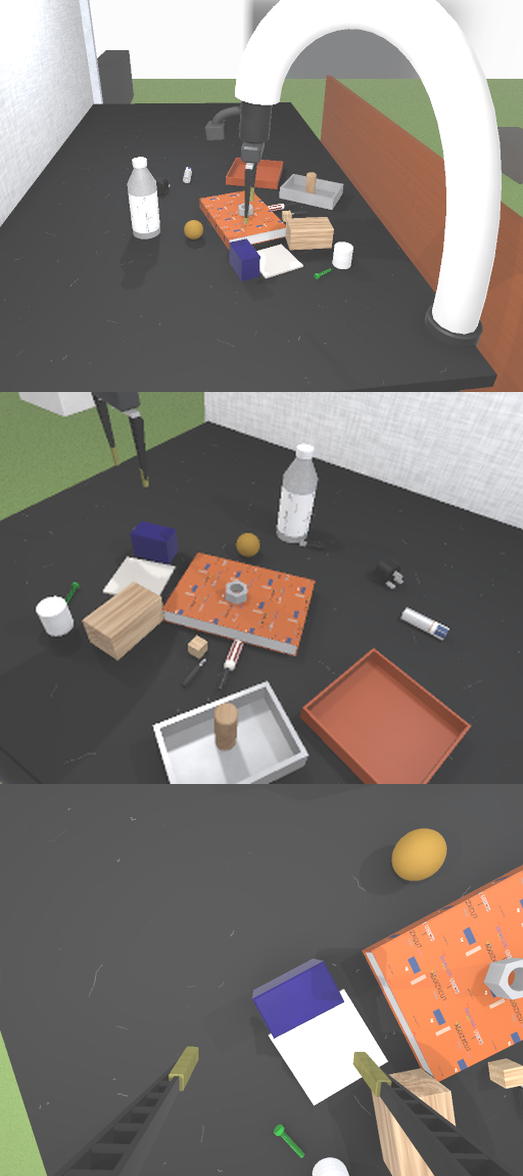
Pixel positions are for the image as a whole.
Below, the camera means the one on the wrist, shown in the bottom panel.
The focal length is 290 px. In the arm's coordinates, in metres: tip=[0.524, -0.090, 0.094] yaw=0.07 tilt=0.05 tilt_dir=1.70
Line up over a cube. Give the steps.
Cube: pixel (506, 1073)
Going straight down, the gripper lands at: (270, 1012)
Offset right in the picture: about 0.234 m
Offset up in the picture: about -0.060 m
Picture right, in the arm's axes = (cos(yaw), sin(yaw)) = (cos(0.07), sin(0.07)) = (0.998, 0.070)
Picture up, in the arm's axes = (-sin(yaw), cos(yaw)) = (-0.070, 0.998)
Move = offset right * picture right + offset up * picture up = 0.234 * (0.998, 0.070) + (-0.060) * (-0.070, 0.998) = (0.238, -0.043) m
Goal = tip + move = (0.524, -0.090) + (0.238, -0.043) = (0.762, -0.133) m
Length of the move = sqrt(0.238^2 + (-0.043)^2) = 0.242 m
Already lined up (within 0.02 m)? 0.242 >= 0.02, so no
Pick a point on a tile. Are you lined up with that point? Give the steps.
Tile: pixel (328, 1050)
Going straight down, the gripper lands at: (270, 1012)
Offset right in the picture: about 0.064 m
Offset up in the picture: about -0.050 m
Picture right, in the arm's axes = (cos(yaw), sin(yaw)) = (cos(0.07), sin(0.07)) = (0.998, 0.070)
Picture up, in the arm's axes = (-sin(yaw), cos(yaw)) = (-0.070, 0.998)
Move = offset right * picture right + offset up * picture up = 0.064 * (0.998, 0.070) + (-0.050) * (-0.070, 0.998) = (0.067, -0.045) m
Goal = tip + move = (0.524, -0.090) + (0.067, -0.045) = (0.591, -0.135) m
Length of the move = sqrt(0.067^2 + (-0.045)^2) = 0.081 m
Lined up (within 0.02 m)? 0.081 >= 0.02, so no
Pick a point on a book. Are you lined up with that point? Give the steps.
Book: pixel (452, 976)
Going straight down, the gripper lands at: (270, 1012)
Offset right in the picture: about 0.167 m
Offset up in the picture: about 0.033 m
Picture right, in the arm's axes = (cos(yaw), sin(yaw)) = (cos(0.07), sin(0.07)) = (0.998, 0.070)
Picture up, in the arm's axes = (-sin(yaw), cos(yaw)) = (-0.070, 0.998)
Move = offset right * picture right + offset up * picture up = 0.167 * (0.998, 0.070) + 0.033 * (-0.070, 0.998) = (0.164, 0.045) m
Goal = tip + move = (0.524, -0.090) + (0.164, 0.045) = (0.688, -0.045) m
Length of the move = sqrt(0.164^2 + 0.045^2) = 0.170 m
Lined up (within 0.02 m)? 0.170 >= 0.02, so no
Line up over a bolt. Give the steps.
Bolt: pixel (288, 1139)
Going straight down, the gripper lands at: (270, 1012)
Offset right in the picture: about 0.027 m
Offset up in the picture: about -0.145 m
Picture right, in the arm's axes = (cos(yaw), sin(yaw)) = (cos(0.07), sin(0.07)) = (0.998, 0.070)
Picture up, in the arm's axes = (-sin(yaw), cos(yaw)) = (-0.070, 0.998)
Move = offset right * picture right + offset up * picture up = 0.027 * (0.998, 0.070) + (-0.145) * (-0.070, 0.998) = (0.037, -0.143) m
Goal = tip + move = (0.524, -0.090) + (0.037, -0.143) = (0.561, -0.233) m
Length of the move = sqrt(0.037^2 + (-0.143)^2) = 0.148 m
Already lined up (within 0.02 m)? 0.148 >= 0.02, so no
